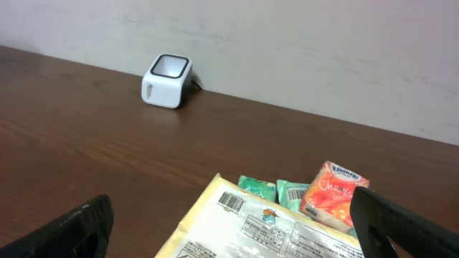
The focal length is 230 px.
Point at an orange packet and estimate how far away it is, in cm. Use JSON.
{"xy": [325, 201], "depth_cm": 24.2}
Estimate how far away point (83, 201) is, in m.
0.282
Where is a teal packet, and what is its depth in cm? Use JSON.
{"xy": [260, 187], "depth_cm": 29.9}
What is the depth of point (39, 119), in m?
0.415
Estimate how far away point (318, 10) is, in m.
0.491
